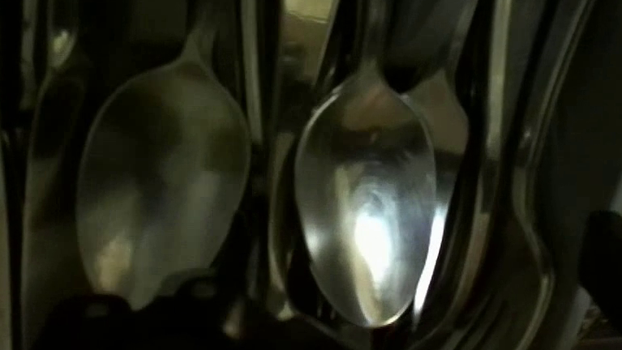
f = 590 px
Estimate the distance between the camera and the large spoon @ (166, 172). It's roughly 0.144m from the lens.
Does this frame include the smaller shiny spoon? yes
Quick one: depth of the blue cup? There isn't a blue cup in this view.
